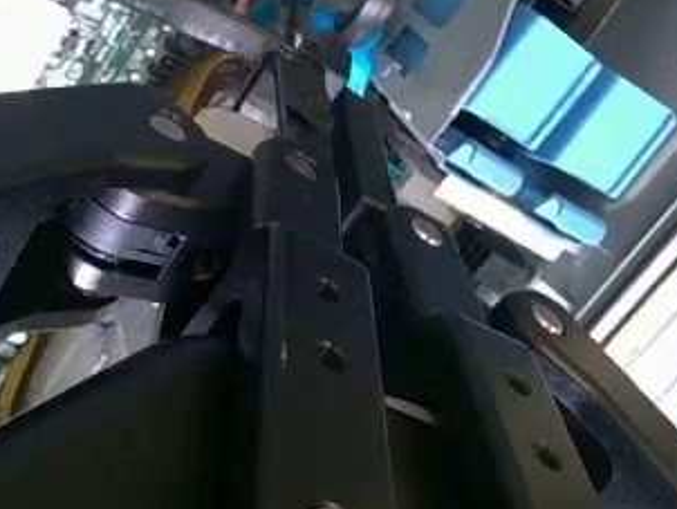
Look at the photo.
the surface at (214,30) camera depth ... 150 mm.
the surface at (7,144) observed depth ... 89 mm.
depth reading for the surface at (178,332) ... 108 mm.
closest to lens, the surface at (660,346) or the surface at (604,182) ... The surface at (604,182).
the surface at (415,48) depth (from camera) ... 223 mm.
